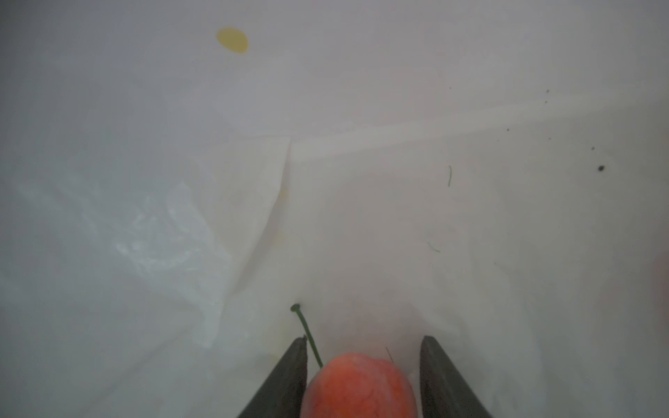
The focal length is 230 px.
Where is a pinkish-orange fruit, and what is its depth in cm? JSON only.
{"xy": [361, 386], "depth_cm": 7.6}
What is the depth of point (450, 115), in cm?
11.6
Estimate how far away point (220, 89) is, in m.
0.149
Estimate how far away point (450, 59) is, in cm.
12.2
